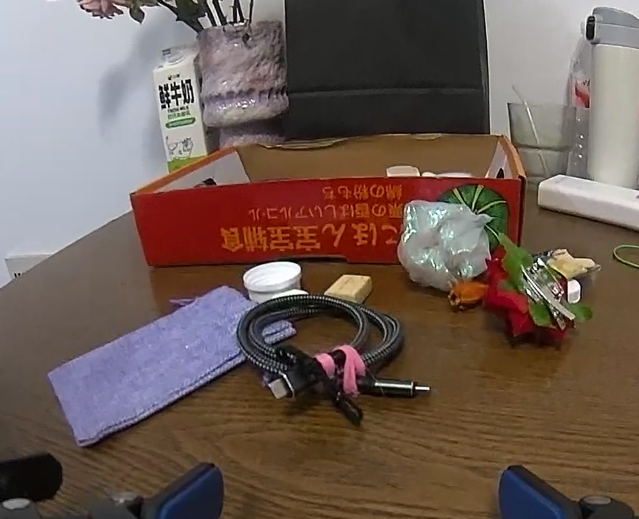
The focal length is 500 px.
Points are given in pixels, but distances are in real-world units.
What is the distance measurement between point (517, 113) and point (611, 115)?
0.421 ft

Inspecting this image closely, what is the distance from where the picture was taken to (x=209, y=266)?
1.428 feet

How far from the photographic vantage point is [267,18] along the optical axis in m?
0.729

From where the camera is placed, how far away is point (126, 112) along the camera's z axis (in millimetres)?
906

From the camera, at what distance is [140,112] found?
0.896 meters

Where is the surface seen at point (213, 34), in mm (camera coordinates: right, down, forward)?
(-151, -321, 642)

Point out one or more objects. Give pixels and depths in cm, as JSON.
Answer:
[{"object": "bench", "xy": [496, 440], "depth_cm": 19.8}]

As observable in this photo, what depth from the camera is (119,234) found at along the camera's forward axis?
0.596 meters

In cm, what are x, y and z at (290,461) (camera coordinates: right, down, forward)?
(-1.4, 8.7, 20.2)

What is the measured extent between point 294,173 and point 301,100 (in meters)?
0.111

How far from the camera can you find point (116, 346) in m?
0.311

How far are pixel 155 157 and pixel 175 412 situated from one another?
2.531 feet

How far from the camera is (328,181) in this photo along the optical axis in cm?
37.1

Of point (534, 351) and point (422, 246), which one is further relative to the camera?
point (422, 246)

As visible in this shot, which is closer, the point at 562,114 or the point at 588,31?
the point at 588,31

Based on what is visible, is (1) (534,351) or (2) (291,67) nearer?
(1) (534,351)

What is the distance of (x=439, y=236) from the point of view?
0.310 m

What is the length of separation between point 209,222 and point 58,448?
0.232 meters
